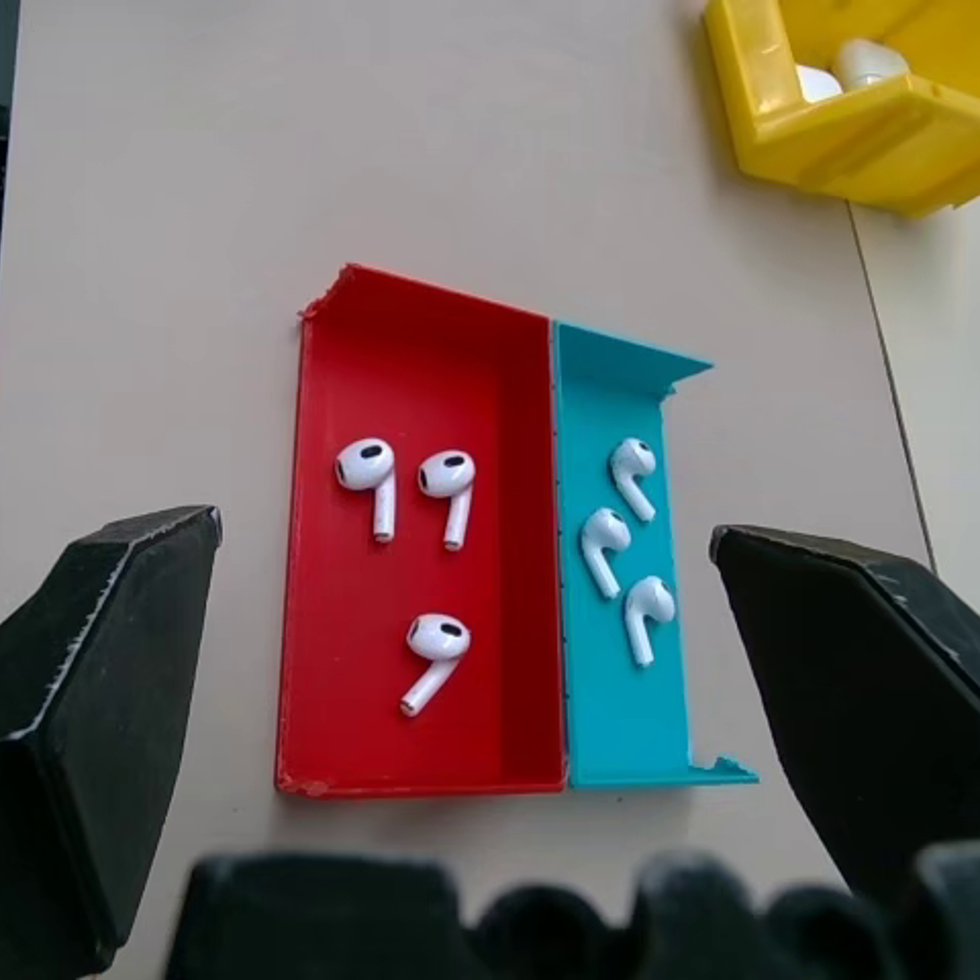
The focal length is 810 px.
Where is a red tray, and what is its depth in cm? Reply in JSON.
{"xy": [429, 368], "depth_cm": 27.7}
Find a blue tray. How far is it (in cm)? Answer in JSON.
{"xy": [627, 719], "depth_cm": 27.3}
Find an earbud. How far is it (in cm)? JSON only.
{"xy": [366, 464], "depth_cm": 24.3}
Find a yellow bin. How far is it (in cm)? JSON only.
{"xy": [913, 143], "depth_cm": 37.5}
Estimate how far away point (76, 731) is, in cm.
6.2
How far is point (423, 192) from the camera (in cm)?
30.4
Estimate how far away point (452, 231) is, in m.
0.30
